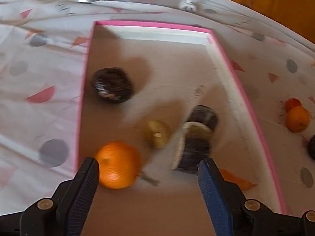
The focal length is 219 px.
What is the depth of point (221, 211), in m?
0.08
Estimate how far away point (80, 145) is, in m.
0.20
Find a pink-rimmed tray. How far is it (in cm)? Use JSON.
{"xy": [235, 77], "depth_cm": 26.7}
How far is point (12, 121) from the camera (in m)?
0.21
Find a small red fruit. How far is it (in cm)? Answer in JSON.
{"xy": [292, 102], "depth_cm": 28.8}
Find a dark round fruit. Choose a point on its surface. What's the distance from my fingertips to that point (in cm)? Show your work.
Where the fingertips would meet: at (147, 160), depth ≈ 13.1 cm
Dark round fruit: at (113, 85), depth ≈ 22.5 cm
Forward = object depth - fingertip depth = 22.5 - 13.1 = 9.4 cm
Right of the fingertips ≈ -3.6 cm
Down from the fingertips ≈ -5.4 cm
Distance = √(forward² + right² + down²) = √(9.4² + (-3.6)² + (-5.4)²) = 11.4 cm
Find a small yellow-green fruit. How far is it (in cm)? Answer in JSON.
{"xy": [157, 134], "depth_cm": 20.4}
